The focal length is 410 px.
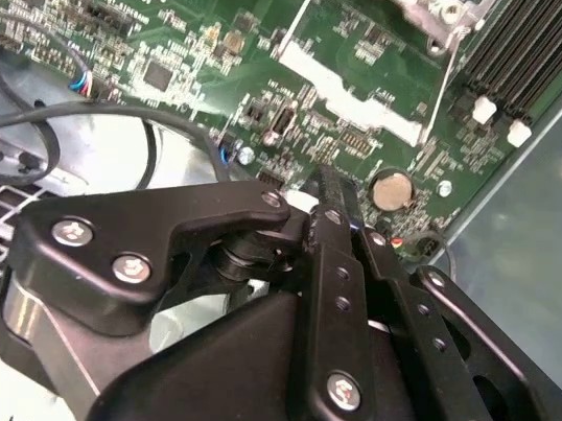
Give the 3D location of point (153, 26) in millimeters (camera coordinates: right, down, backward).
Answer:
(-55, -80, -181)

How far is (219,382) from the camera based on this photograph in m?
0.062

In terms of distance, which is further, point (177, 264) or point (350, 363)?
point (177, 264)

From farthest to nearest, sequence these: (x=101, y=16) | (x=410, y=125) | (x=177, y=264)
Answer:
(x=101, y=16) → (x=410, y=125) → (x=177, y=264)

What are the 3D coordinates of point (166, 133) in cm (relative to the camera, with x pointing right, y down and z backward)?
(-5.8, -4.0, -21.5)

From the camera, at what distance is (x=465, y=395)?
72 mm

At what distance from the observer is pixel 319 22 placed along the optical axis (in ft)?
0.581

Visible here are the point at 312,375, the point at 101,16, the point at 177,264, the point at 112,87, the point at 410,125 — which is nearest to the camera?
the point at 312,375

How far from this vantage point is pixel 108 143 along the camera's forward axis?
0.221 metres

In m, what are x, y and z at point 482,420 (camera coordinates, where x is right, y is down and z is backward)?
(0.034, 0.036, -0.068)

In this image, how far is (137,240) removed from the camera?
3.03 inches

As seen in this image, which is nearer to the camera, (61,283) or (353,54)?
(61,283)

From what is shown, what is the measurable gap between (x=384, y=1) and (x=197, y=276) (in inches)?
5.52

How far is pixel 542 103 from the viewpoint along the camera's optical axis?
186mm

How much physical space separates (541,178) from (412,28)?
0.286 ft

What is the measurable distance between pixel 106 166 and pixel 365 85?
14.3 centimetres

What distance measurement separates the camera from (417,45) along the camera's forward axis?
179 mm

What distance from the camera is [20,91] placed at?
8.21 inches

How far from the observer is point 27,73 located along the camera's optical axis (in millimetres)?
204

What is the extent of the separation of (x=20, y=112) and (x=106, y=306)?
0.156 m

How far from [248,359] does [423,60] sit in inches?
6.38

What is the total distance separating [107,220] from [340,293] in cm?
4.7

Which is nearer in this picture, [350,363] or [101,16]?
[350,363]
